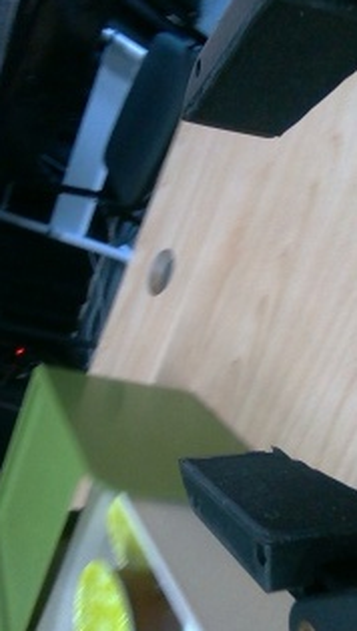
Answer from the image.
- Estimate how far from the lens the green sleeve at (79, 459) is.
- 0.203 meters.
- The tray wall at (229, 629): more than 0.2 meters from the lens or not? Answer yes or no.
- No.
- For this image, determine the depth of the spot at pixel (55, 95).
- 0.900 meters.
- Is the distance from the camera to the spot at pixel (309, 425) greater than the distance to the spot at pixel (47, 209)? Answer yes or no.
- No.
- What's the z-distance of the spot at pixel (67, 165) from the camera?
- 1.746 meters.
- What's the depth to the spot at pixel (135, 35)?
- 1.720 meters.
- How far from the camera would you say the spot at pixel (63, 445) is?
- 0.232 meters.
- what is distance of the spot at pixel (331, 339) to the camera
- 0.254 meters.
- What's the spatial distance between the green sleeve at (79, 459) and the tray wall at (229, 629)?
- 0.099 meters.
